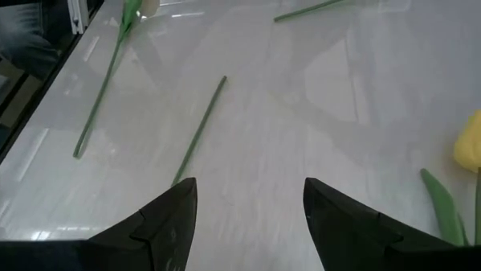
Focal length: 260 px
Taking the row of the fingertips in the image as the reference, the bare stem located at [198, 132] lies above it.
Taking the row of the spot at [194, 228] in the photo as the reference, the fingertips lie above it.
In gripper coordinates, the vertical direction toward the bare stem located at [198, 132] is down.
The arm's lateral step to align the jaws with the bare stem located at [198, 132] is 4.0 cm to the left.
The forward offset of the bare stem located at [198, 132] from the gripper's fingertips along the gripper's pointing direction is 15.1 cm.
